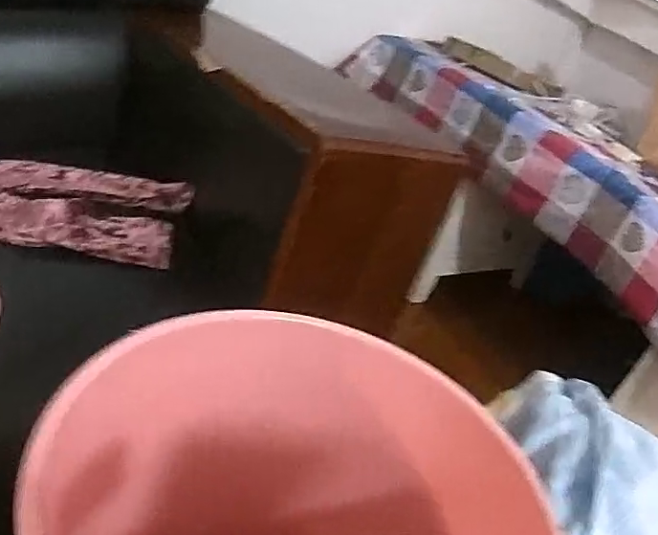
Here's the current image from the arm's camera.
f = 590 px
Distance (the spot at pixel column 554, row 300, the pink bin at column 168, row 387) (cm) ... 153.2
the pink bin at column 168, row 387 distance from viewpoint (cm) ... 26.9
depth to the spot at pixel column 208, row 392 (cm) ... 28.9
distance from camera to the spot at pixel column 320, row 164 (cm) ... 47.2
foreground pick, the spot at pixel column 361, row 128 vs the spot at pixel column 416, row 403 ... spot at pixel column 416, row 403
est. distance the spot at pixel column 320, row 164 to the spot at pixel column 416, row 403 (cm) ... 23.5
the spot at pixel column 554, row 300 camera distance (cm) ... 161.8
